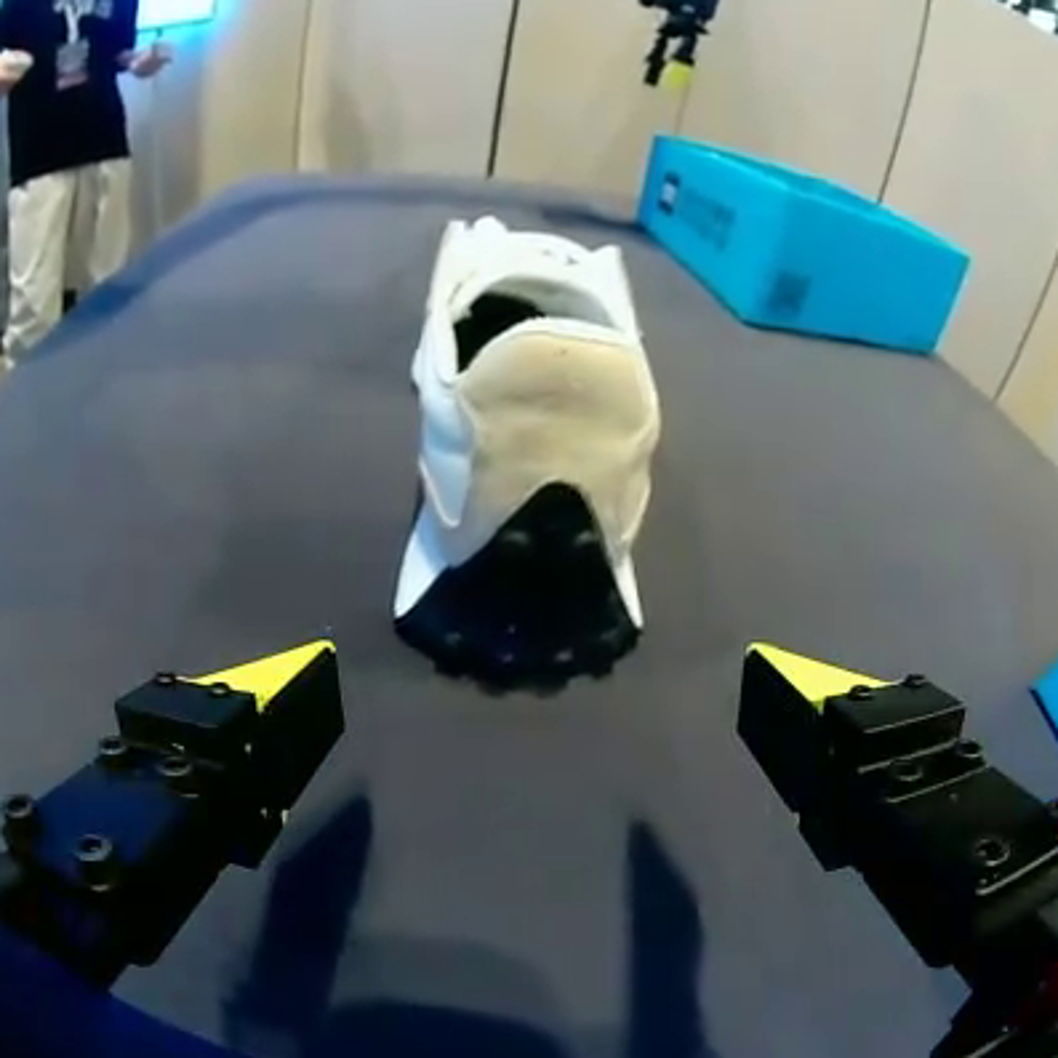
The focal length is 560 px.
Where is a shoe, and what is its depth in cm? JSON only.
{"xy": [534, 382], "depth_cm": 14.4}
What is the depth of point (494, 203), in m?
0.742
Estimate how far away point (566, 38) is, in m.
1.389
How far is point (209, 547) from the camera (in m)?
0.210
